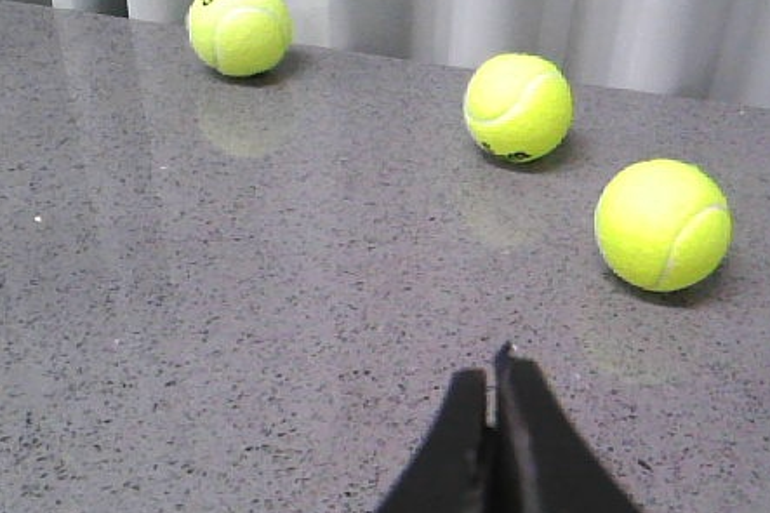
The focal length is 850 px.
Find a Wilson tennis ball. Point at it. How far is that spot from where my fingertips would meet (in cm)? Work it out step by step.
Where the fingertips would meet: at (503, 428), depth ≈ 11.7 cm
Wilson tennis ball: at (518, 96), depth ≈ 50.4 cm
Forward = object depth - fingertip depth = 50.4 - 11.7 = 38.7 cm
Right of the fingertips ≈ 1.9 cm
Down from the fingertips ≈ -8.9 cm
Total distance = sqrt(forward^2 + right^2 + down^2) = sqrt(38.7^2 + 1.9^2 + (-8.9)^2) = 39.8 cm
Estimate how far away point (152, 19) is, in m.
0.674
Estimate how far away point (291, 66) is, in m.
0.627
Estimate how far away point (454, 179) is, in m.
0.515
